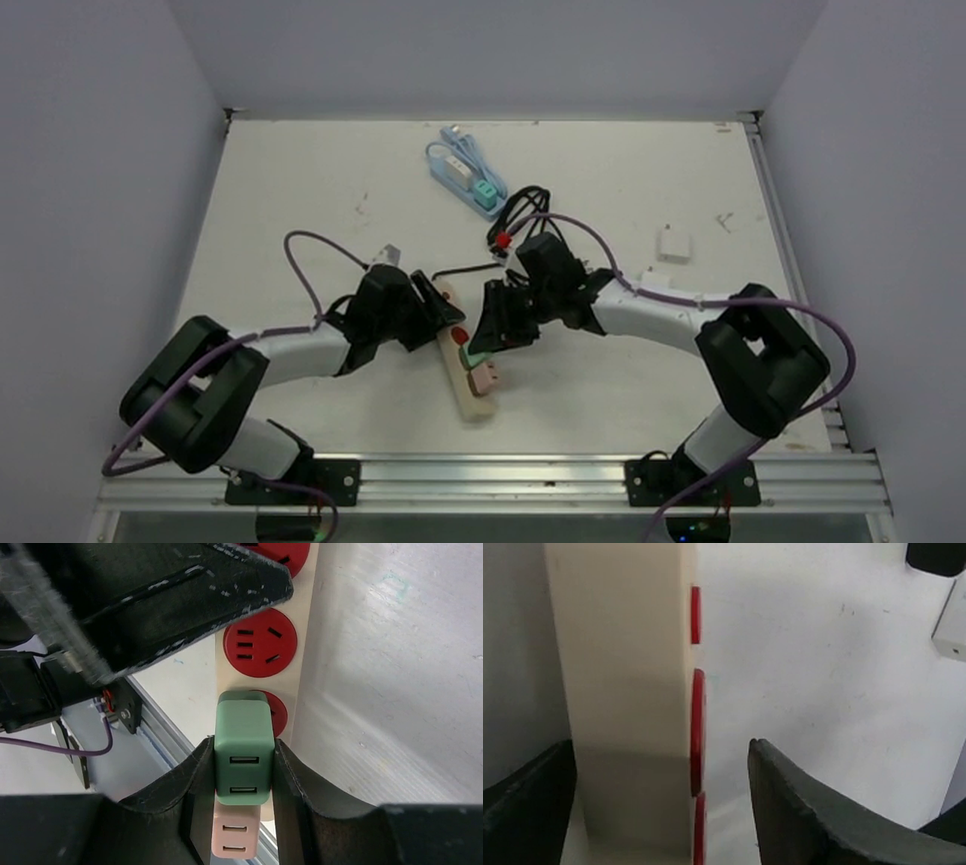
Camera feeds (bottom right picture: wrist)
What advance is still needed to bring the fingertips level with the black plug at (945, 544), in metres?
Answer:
0.161
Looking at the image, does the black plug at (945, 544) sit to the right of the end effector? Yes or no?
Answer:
Yes
